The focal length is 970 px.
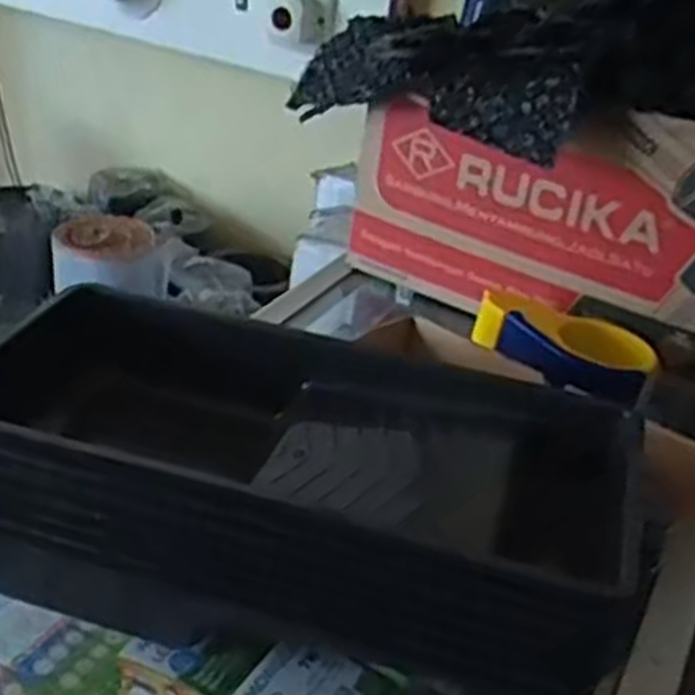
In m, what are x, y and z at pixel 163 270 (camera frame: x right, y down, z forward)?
(-0.215, -0.089, 1.141)

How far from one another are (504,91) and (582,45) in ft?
0.202

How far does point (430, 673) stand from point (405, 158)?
52.9 centimetres

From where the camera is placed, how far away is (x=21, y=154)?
1.716 metres

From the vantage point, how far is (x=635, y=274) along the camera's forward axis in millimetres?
777

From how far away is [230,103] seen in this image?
1456 mm

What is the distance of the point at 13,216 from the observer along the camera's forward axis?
126.9 cm

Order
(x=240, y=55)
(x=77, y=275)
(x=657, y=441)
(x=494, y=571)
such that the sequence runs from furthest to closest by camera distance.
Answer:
(x=240, y=55), (x=77, y=275), (x=657, y=441), (x=494, y=571)

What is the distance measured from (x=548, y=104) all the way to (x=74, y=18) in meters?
0.994

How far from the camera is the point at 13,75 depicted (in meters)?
1.655

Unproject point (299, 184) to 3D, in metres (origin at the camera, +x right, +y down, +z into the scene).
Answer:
(-0.069, -0.234, 1.422)

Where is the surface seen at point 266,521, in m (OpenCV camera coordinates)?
(-0.035, 0.074, 0.408)

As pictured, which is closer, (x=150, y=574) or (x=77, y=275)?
(x=150, y=574)

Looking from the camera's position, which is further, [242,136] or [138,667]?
[242,136]

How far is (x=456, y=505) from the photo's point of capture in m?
0.453

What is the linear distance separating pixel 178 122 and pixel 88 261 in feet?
1.814

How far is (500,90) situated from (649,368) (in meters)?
0.234

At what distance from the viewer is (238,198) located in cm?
153.4

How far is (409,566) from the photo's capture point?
0.401m

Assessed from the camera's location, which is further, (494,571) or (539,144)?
(539,144)

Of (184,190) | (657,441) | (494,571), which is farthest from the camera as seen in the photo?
(184,190)

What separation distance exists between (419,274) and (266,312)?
170mm

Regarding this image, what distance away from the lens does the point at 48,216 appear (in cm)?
125.0
